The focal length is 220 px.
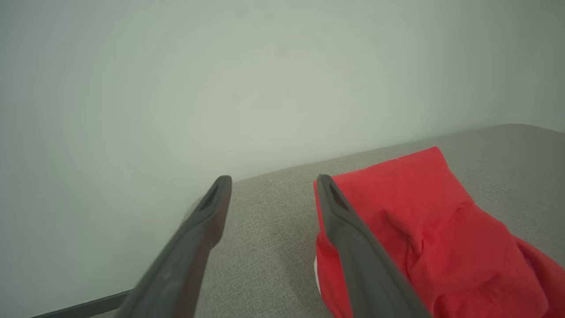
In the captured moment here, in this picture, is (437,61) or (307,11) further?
(437,61)

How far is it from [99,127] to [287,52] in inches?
11.99

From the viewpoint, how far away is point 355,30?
354 millimetres

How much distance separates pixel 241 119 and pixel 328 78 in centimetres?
17.3

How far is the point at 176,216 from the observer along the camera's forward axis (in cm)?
43.2

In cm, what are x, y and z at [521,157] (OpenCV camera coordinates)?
(48.4, -3.9, 41.1)

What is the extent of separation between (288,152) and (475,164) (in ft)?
1.146

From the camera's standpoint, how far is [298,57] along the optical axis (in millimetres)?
346

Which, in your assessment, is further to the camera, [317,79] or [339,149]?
[339,149]

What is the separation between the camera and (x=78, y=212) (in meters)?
0.355

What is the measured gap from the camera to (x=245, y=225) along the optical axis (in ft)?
0.827

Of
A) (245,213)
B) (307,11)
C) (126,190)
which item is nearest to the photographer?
(245,213)

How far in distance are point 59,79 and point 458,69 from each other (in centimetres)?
74.2

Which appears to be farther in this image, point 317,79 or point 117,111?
point 317,79

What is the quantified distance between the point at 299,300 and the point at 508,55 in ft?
2.646

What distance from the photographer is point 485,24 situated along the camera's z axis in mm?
437

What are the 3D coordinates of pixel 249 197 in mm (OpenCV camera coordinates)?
(-47, 29, 292)

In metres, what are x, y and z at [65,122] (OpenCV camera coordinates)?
(-0.307, -0.076, 0.283)

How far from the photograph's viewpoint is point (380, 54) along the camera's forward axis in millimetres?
392

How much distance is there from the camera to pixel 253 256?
8.55 inches

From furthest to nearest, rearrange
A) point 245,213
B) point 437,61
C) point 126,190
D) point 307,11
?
point 437,61 > point 126,190 > point 307,11 > point 245,213

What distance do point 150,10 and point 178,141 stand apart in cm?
18.0

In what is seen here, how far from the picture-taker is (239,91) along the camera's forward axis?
344 mm
